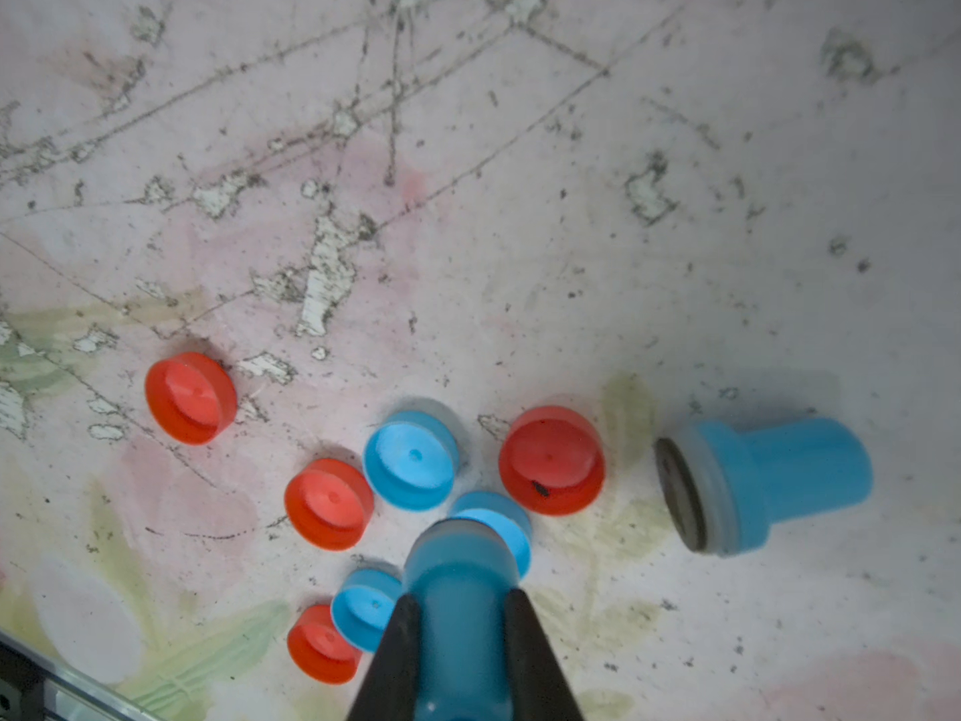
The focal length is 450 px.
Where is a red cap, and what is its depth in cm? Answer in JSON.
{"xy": [191, 394], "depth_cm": 14.1}
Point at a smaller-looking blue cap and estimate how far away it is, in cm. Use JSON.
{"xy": [365, 600], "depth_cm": 15.1}
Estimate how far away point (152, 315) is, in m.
0.136
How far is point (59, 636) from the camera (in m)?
0.207
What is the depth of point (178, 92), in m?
0.113
